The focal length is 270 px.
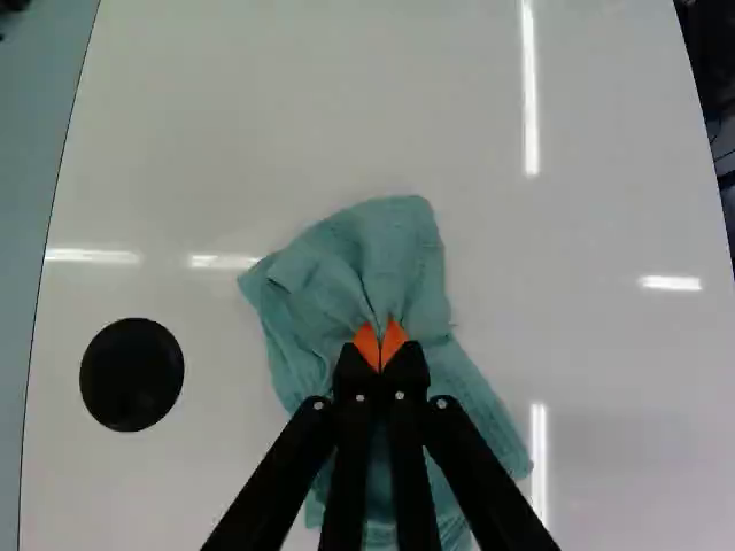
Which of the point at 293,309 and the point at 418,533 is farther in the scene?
the point at 293,309

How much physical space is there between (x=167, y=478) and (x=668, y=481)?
38.9 centimetres

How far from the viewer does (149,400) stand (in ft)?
0.701

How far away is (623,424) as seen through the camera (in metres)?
0.208

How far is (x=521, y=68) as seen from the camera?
247 mm

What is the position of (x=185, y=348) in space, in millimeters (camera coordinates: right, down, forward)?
(-155, 50, 220)

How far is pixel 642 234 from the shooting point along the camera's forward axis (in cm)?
22.7

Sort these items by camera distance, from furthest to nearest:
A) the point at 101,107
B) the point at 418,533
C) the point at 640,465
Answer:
the point at 101,107
the point at 640,465
the point at 418,533

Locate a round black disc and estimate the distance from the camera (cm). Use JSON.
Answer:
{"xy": [132, 374], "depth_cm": 21.6}

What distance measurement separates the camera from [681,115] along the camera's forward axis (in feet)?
0.787

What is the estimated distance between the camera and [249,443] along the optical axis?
0.210 meters

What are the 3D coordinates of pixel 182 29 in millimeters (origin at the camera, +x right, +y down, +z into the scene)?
(-192, -252, 257)

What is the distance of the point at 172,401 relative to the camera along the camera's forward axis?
214 mm

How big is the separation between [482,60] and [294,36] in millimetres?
177

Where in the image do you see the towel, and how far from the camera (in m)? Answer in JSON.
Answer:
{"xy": [391, 247], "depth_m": 0.208}

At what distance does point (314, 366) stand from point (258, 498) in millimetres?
108

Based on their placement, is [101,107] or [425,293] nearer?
[425,293]

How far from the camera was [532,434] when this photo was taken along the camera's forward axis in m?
0.208

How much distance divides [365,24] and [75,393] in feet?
1.349
